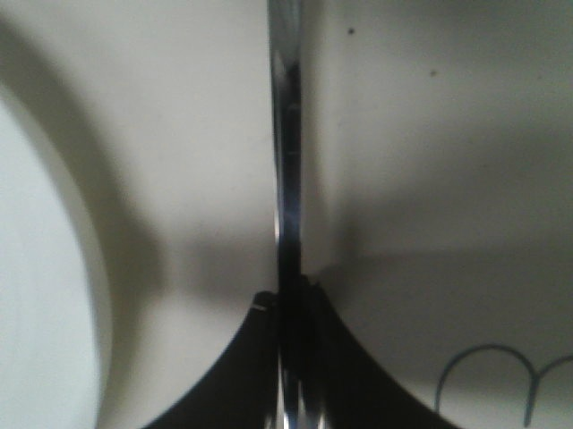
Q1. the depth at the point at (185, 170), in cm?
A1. About 12.7 centimetres from the camera.

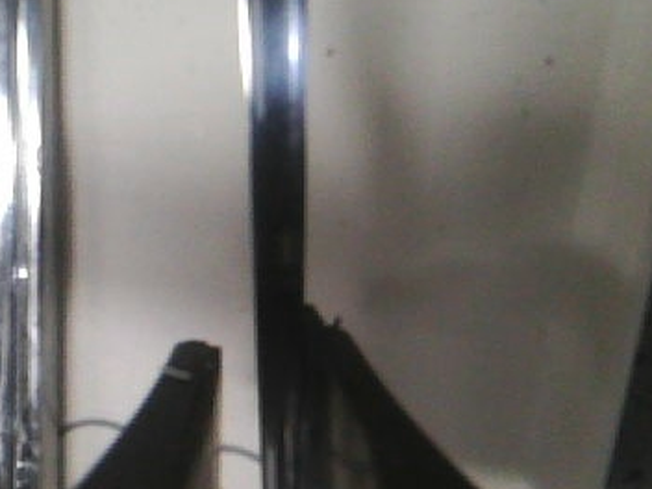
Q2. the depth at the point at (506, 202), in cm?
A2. About 12.8 centimetres from the camera.

